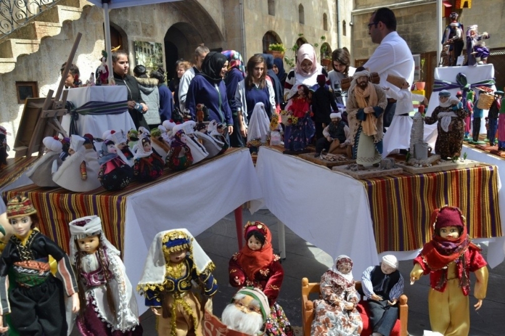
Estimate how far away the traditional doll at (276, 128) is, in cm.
445.7
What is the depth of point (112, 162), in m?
2.801
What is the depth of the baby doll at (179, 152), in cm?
330.7
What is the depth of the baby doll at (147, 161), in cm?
298.6
